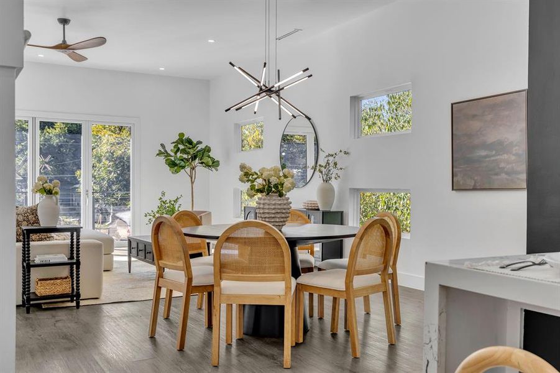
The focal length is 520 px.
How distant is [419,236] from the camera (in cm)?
532

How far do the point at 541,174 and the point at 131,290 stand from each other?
176 inches

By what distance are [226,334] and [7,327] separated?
73.6 inches

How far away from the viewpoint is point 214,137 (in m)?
9.85

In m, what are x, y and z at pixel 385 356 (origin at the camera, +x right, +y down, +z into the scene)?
(0.65, 1.04, 3.20)

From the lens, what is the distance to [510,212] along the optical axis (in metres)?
4.34

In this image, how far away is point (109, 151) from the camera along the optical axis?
360 inches

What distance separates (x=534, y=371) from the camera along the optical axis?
0.79m

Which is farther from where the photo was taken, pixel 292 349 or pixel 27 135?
pixel 27 135

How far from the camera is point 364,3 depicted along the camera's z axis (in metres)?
5.66

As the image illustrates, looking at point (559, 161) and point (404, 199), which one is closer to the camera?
point (559, 161)

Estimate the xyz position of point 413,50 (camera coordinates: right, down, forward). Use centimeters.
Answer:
(138, -141, 540)

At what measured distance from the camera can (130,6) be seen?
19.2 feet

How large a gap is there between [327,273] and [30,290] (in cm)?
266

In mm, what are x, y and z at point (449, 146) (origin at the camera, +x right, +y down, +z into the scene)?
(1610, -380, 4938)

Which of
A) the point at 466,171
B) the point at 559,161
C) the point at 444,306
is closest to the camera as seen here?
the point at 444,306

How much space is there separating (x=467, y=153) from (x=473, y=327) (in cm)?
367

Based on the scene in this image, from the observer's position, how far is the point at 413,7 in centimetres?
541

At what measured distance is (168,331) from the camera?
3768 millimetres

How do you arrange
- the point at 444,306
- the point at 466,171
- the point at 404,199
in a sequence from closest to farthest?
the point at 444,306 < the point at 466,171 < the point at 404,199

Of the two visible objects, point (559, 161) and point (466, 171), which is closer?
point (559, 161)

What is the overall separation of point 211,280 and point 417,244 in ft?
8.88

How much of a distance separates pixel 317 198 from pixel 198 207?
4.11m
